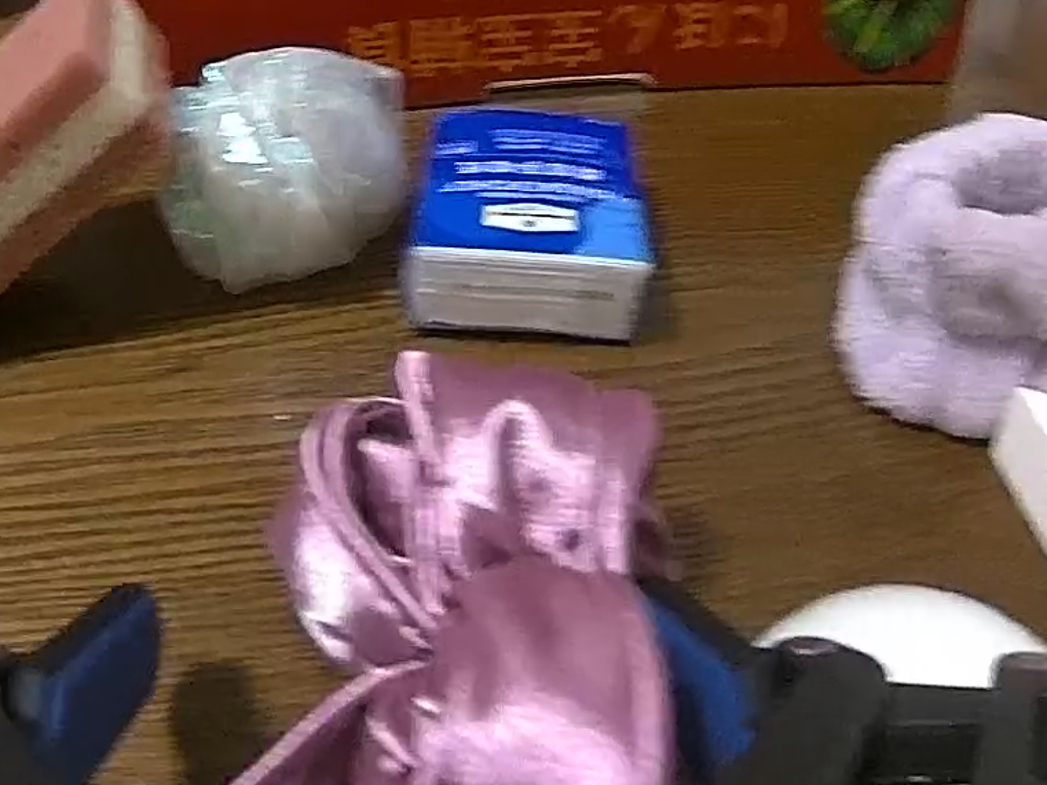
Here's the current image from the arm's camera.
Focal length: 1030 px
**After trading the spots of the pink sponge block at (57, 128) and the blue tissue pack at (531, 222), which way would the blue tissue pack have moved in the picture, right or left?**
left

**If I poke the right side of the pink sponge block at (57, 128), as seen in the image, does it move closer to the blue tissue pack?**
no

